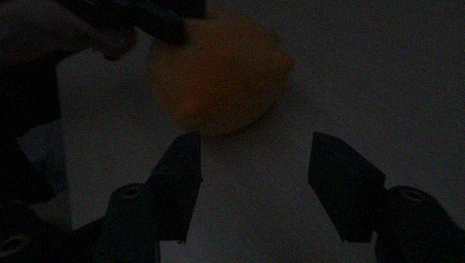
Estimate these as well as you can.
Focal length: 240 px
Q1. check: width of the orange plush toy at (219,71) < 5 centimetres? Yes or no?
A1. no

